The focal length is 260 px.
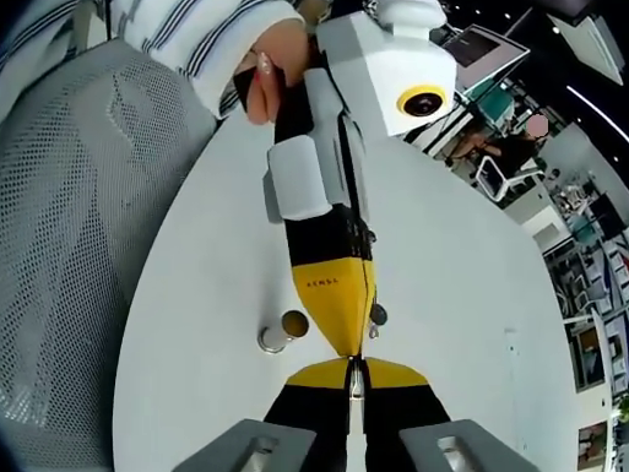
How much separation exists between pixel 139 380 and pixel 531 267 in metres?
0.97

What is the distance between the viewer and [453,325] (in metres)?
0.32

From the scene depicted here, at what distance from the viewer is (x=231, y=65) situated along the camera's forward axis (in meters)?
0.13

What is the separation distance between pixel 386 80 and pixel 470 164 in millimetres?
2380

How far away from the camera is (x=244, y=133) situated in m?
0.35

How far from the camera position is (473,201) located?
1.985ft

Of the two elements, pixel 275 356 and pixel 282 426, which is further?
pixel 275 356

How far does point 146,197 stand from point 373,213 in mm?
300

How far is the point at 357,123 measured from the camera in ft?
0.46

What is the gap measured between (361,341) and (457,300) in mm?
332

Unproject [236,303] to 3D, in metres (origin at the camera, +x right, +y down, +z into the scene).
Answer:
(-0.071, 0.059, 0.221)

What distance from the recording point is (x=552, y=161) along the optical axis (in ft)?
11.04

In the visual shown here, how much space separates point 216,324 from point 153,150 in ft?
0.64

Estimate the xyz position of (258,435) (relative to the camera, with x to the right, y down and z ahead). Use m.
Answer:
(-0.016, 0.051, 0.051)

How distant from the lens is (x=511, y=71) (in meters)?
1.09

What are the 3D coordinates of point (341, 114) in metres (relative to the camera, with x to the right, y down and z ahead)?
(0.012, -0.061, 0.121)

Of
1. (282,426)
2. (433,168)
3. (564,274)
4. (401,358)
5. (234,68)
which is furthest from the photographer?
(564,274)

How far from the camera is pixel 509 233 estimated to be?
0.65m

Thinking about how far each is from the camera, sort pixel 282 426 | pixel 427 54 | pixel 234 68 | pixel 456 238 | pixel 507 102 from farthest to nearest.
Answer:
pixel 507 102 > pixel 456 238 > pixel 234 68 > pixel 427 54 > pixel 282 426

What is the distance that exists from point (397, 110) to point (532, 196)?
3.57 m

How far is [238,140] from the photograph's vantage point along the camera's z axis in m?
0.33

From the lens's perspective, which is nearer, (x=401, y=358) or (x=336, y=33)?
(x=336, y=33)
